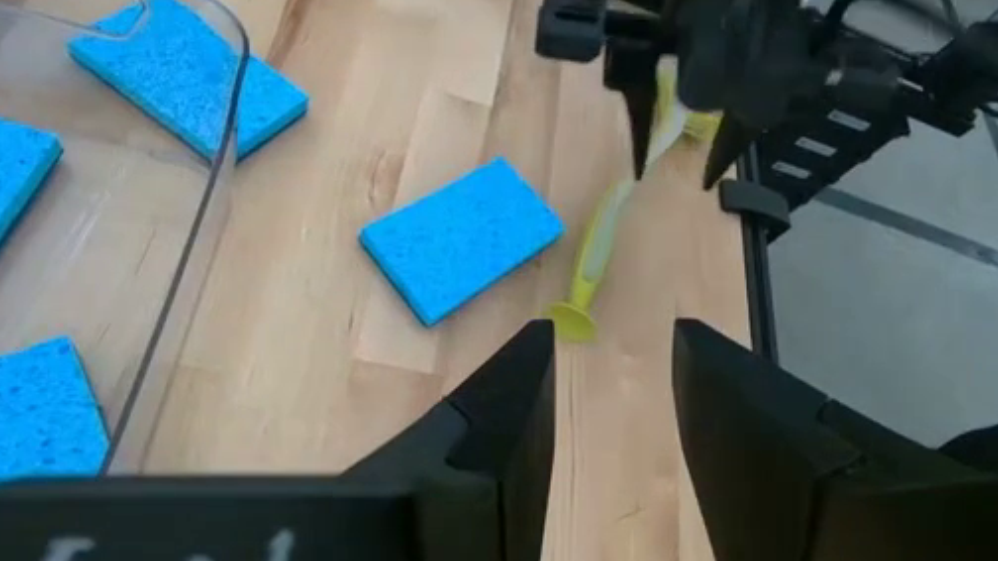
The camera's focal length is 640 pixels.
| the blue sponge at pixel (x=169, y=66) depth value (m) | 0.341 |
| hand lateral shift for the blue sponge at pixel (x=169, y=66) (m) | left 0.220 |
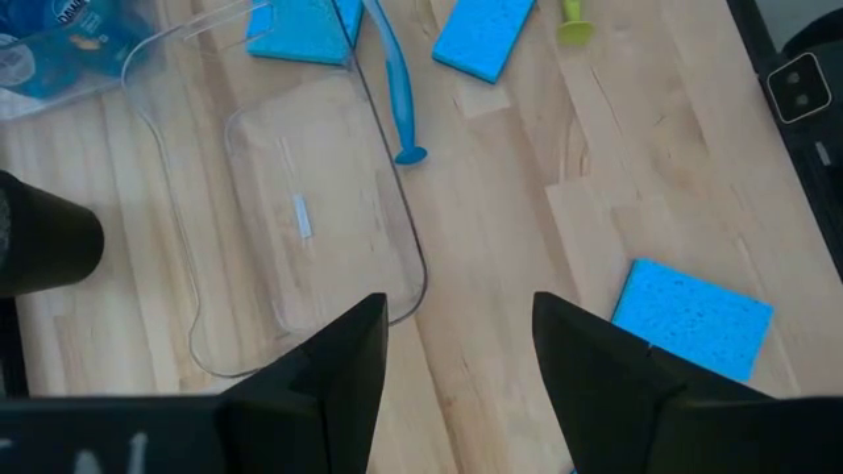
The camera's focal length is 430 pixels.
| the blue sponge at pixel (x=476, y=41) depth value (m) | 0.372 |
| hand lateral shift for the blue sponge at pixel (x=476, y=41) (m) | right 0.033 |
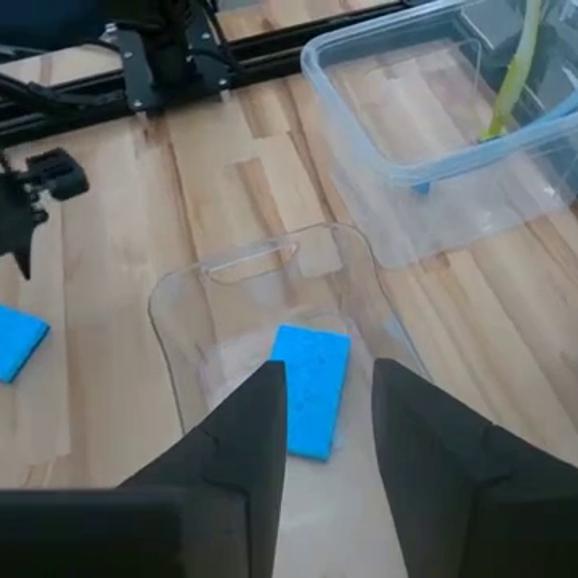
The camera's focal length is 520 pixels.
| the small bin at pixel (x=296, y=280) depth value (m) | 0.496 |
